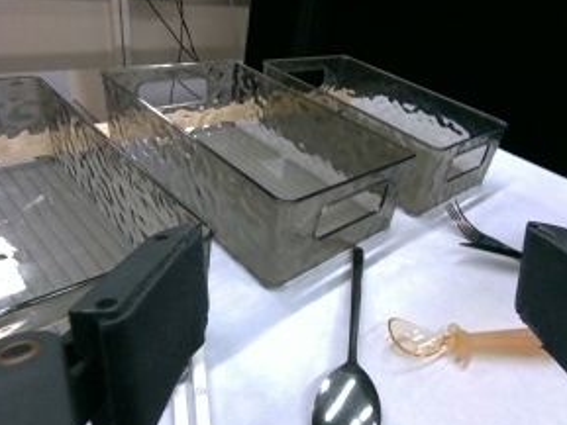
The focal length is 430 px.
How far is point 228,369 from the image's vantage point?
25.0 centimetres

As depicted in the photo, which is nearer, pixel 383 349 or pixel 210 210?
pixel 383 349

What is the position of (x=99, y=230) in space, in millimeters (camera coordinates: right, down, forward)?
(-138, 13, 336)

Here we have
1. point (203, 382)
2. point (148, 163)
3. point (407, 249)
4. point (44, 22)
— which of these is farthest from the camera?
point (44, 22)

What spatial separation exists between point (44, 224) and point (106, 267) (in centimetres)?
7.1

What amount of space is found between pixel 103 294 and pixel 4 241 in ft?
0.971

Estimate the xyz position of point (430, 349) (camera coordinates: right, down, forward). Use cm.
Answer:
(9.8, 9.1, 27.3)

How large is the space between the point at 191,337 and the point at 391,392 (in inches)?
7.71

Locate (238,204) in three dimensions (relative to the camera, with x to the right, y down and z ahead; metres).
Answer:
(-0.030, -0.005, 0.300)

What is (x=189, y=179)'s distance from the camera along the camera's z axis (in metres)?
0.344

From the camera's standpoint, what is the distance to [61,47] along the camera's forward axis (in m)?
1.172

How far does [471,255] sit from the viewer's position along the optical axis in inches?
14.55

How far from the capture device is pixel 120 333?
6.4cm

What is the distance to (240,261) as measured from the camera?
1.063 ft

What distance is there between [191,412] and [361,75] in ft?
1.630

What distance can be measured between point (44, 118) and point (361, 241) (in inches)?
11.79

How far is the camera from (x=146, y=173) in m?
0.272

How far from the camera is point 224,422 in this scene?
0.223 m

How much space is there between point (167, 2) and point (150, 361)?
145.1cm

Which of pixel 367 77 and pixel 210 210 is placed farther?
pixel 367 77

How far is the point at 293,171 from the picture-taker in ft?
1.487

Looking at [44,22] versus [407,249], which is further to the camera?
[44,22]

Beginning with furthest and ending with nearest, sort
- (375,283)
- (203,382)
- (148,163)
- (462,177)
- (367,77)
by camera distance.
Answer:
(367,77)
(462,177)
(148,163)
(375,283)
(203,382)
